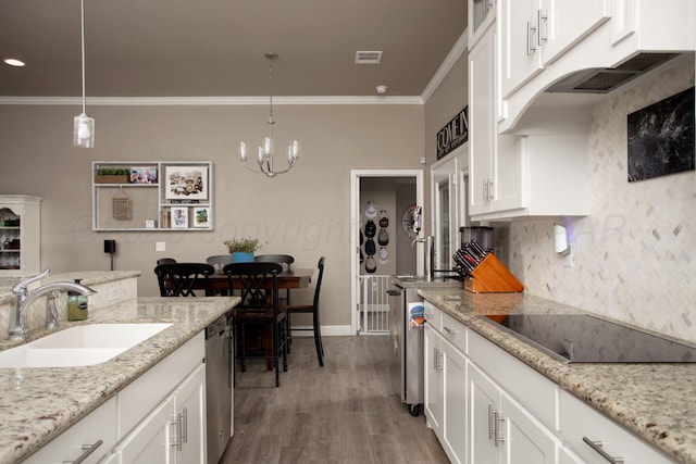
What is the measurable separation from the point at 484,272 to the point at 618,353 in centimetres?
128

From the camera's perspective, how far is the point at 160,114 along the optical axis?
209 inches

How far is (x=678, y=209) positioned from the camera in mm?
1437

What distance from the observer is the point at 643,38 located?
3.49 feet

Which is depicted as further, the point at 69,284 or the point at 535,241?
the point at 535,241

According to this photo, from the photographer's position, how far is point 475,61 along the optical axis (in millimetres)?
2492

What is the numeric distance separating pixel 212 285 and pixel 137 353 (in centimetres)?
269

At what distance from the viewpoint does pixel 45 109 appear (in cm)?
527

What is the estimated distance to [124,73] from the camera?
14.8 feet

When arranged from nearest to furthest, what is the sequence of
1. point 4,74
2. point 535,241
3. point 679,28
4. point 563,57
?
point 679,28, point 563,57, point 535,241, point 4,74

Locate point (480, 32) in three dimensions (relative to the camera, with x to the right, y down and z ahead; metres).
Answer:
(0.73, -1.11, 2.41)

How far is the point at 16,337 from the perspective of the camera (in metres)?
1.45

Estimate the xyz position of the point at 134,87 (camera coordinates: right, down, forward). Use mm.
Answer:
(-2417, -1636, 4910)

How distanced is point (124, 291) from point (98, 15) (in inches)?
92.2

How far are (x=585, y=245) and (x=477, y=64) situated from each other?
1.16 m

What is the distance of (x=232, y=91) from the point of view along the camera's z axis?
5094mm

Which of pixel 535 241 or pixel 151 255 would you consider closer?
pixel 535 241

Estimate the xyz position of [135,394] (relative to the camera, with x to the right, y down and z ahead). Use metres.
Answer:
(-0.59, 0.45, 1.20)

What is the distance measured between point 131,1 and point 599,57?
3.24m

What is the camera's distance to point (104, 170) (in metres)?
5.23

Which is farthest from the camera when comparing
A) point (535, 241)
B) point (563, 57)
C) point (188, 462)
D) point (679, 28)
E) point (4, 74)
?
point (4, 74)

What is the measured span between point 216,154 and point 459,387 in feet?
14.0
